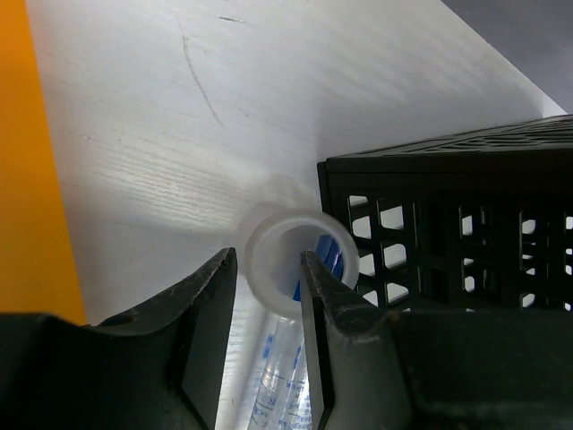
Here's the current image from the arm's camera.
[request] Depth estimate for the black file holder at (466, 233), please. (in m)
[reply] The range from the camera to the black file holder at (466, 233) is 0.139m.
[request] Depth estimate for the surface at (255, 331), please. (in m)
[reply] The range from the camera to the surface at (255, 331) is 0.182m.
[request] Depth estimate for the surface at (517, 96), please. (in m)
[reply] The range from the camera to the surface at (517, 96) is 0.281m.
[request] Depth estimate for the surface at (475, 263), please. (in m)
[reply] The range from the camera to the surface at (475, 263) is 0.132m.
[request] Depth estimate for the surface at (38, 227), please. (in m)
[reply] The range from the camera to the surface at (38, 227) is 0.129m.
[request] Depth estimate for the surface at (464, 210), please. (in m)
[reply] The range from the camera to the surface at (464, 210) is 0.131m.
